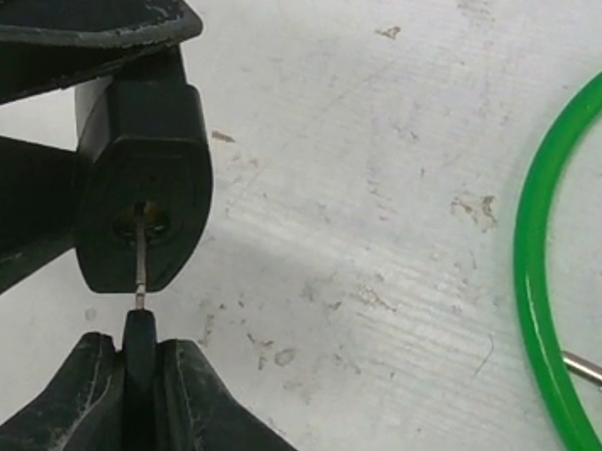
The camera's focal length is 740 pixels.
Between the spot at pixel <83, 399> and the spot at pixel <245, 138>, the one more in the foreground is the spot at pixel <83, 399>.
The estimated distance from the spot at pixel <321, 151> to the spot at pixel <146, 21> is 0.207 metres.
The camera is separated from the spot at pixel <370, 90> by 0.361 metres.
